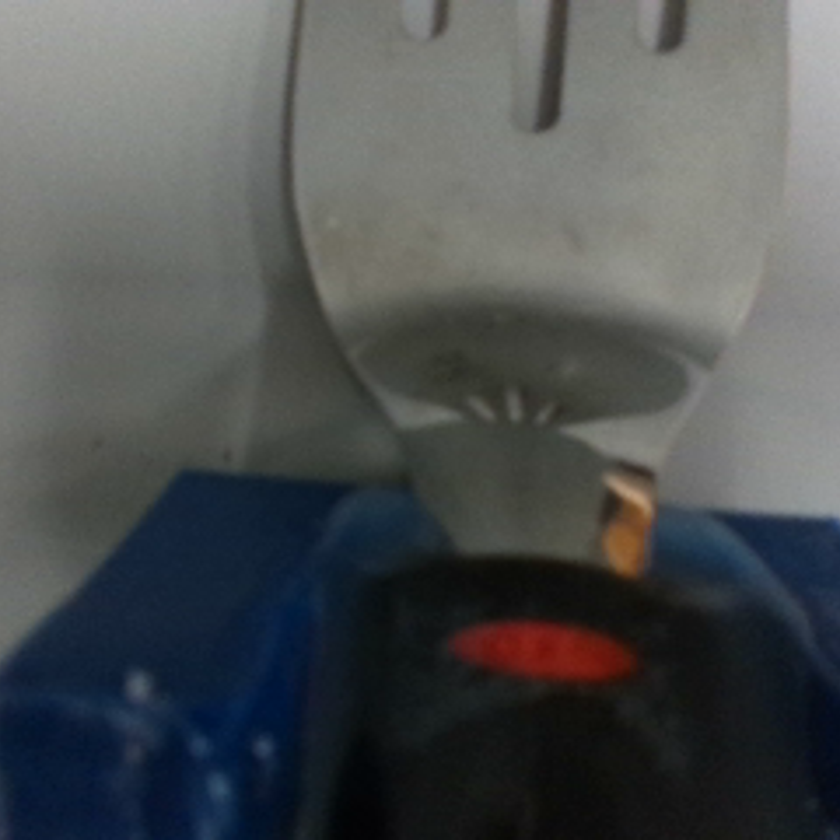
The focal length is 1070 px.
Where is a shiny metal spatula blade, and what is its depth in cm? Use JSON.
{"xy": [537, 183], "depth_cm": 8.6}
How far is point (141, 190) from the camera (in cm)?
9.7
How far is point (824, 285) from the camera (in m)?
0.094
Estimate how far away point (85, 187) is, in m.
0.097
